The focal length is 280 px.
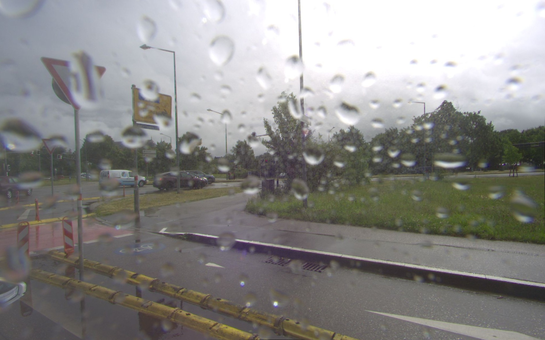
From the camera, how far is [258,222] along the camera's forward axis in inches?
311

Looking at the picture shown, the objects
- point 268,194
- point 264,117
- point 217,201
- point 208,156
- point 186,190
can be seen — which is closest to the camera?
point 268,194

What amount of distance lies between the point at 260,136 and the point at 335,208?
27.4 feet

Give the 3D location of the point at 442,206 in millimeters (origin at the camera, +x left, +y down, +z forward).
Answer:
(-5344, 935, 8758)

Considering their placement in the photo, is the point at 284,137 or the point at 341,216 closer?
the point at 341,216

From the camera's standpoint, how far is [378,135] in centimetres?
7430

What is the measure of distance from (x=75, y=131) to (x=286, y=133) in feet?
36.0

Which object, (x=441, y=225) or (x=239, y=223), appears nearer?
(x=441, y=225)

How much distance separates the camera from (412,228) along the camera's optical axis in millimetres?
6333

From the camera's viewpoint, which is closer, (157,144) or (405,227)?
(405,227)

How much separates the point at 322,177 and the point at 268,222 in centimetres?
1068

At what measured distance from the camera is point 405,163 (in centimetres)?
7473

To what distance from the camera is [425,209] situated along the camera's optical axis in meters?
8.29

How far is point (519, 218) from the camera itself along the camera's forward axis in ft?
21.4

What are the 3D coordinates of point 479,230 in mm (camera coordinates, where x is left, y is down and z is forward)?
(-4214, 1089, 5679)

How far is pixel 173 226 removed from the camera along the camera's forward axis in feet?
26.4

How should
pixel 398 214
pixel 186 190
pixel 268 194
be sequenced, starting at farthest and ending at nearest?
pixel 186 190
pixel 268 194
pixel 398 214

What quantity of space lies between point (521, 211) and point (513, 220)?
171 cm

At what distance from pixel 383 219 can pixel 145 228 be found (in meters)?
6.49

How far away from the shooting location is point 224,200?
583 inches

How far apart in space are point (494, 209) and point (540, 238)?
3051mm

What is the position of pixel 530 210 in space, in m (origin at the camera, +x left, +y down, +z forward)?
(-7.05, 0.92, 7.62)

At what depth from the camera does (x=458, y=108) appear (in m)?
36.4
